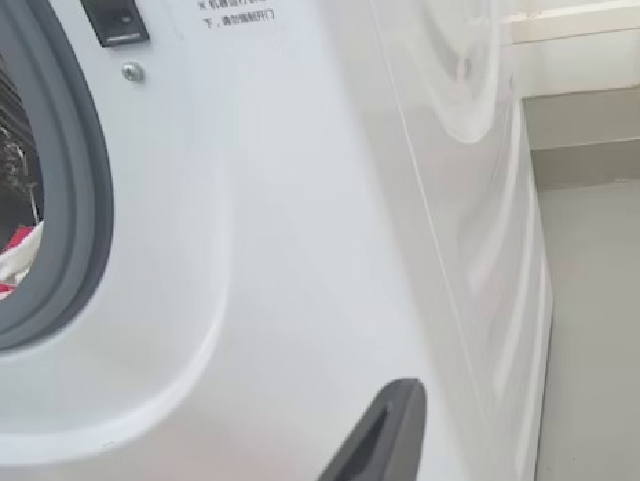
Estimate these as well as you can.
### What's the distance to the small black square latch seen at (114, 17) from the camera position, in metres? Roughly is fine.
Around 0.31 metres

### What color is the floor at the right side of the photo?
Plain grey

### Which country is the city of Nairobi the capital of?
Nairobi is the capital of Kenya.

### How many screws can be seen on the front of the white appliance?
There is one screw visible.

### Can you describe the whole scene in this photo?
A white front-loading washing machine fills most of the view, with its round opening and grey rubber seal at the left and some red and white items inside. A dark grey gripper-like tip pokes in at the bottom. A grey floor and a low ledge are visible to the right.

